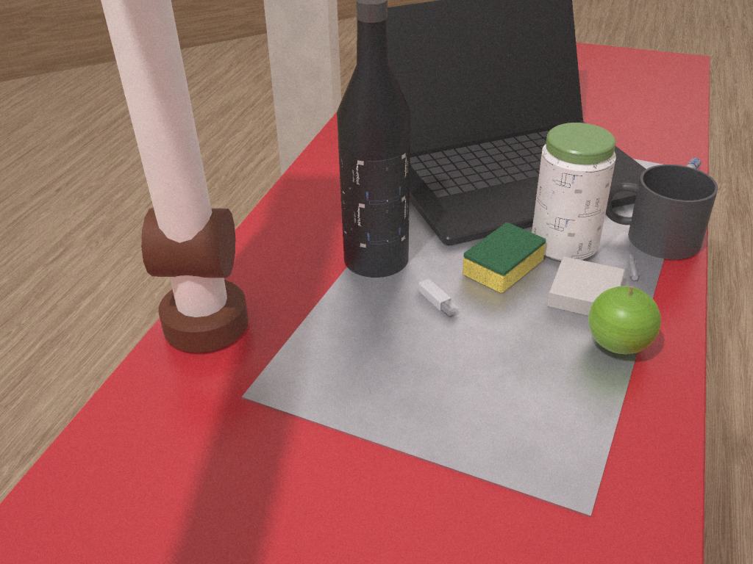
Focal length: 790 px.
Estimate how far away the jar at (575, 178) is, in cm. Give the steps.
Real span ≈ 15.1 cm
Opposite edges: (565, 256), (583, 122)
Span in pixels = √((583 − 565)² + (256 − 122)²) = 135 px
Distance = focal length × real span / span in pixels = 790 × 15.1 / 135 = 88.4 cm
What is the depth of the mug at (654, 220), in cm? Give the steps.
Real span ≈ 11.2 cm
Opposite edges: (645, 253), (671, 165)
Span in pixels = √((671 − 645)² + (253 − 165)²) = 92 px
Distance = focal length × real span / span in pixels = 790 × 11.2 / 92 = 96.2 cm
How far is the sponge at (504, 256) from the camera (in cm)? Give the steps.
Real span ≈ 6.3 cm
Opposite edges: (487, 235), (521, 277)
Span in pixels = √((521 − 487)² + (277 − 235)²) = 54 px
Distance = focal length × real span / span in pixels = 790 × 6.3 / 54 = 92.2 cm
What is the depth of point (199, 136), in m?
3.122
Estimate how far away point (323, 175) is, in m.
1.088
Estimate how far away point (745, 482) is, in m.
1.751
